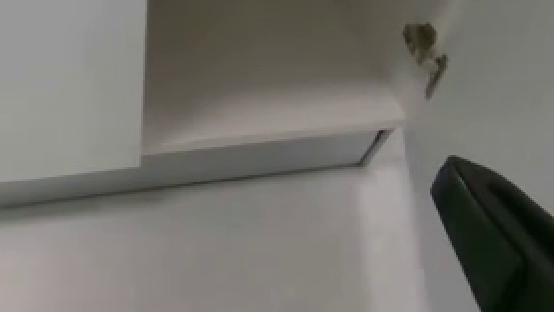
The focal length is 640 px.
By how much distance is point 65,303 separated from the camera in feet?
2.427

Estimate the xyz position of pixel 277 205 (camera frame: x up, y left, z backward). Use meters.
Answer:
(-0.071, 0.002, -0.915)

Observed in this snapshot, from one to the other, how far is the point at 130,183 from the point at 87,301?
7.39 inches

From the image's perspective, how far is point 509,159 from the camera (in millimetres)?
770

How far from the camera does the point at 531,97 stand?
28.84 inches

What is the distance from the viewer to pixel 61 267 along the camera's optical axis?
774 mm

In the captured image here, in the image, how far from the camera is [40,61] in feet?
2.047

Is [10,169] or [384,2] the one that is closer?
[10,169]

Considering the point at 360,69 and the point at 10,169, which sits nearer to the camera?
the point at 10,169

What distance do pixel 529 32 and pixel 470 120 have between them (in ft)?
0.415

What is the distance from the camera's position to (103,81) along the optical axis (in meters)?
0.670

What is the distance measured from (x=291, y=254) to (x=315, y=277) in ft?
0.148

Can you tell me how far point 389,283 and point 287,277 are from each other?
13.4 cm

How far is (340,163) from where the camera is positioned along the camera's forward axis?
3.241 ft

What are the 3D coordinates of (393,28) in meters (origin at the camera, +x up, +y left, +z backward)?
(0.164, -0.146, -0.912)

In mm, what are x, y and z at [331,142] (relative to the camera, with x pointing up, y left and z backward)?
(16, -71, -951)

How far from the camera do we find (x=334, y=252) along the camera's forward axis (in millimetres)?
879

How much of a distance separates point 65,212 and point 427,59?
501 millimetres

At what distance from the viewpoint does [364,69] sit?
96.1cm

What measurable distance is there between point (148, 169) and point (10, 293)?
0.247 meters
